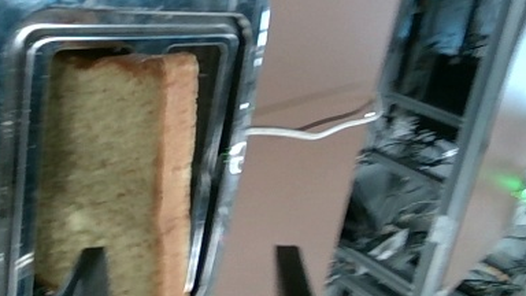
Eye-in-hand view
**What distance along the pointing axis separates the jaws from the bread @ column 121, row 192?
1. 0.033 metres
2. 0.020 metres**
1.

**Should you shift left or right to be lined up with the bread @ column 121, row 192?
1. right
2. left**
2.

